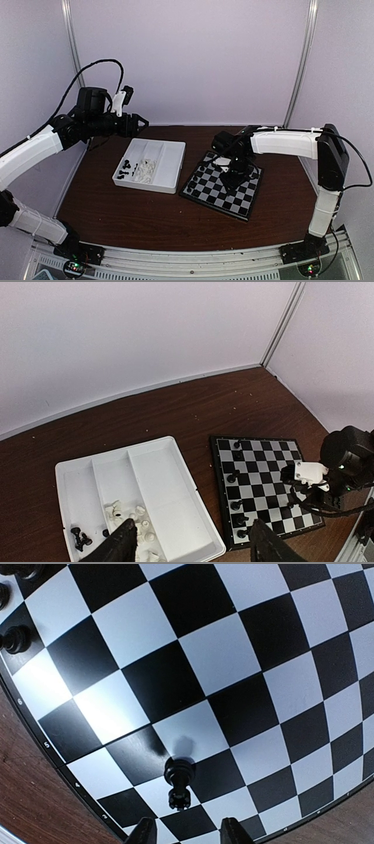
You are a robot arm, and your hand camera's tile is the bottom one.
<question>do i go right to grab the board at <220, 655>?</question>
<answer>yes</answer>
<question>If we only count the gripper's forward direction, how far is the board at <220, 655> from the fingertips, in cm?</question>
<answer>Around 4.2 centimetres forward.</answer>
